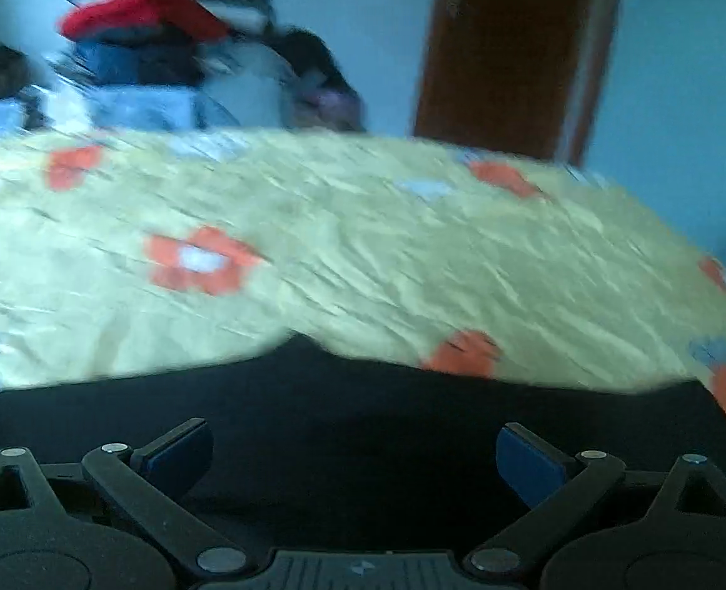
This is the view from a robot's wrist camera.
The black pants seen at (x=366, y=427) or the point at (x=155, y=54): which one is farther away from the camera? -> The point at (x=155, y=54).
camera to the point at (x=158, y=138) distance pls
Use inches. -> Roughly 23.9 inches.
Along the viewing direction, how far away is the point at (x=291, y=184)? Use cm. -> Roughly 49.7 centimetres.
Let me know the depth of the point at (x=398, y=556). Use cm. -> Roughly 6.0 centimetres.
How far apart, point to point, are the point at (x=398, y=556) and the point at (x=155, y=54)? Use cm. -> Roughly 186.9 centimetres.
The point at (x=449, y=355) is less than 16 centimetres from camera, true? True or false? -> False.
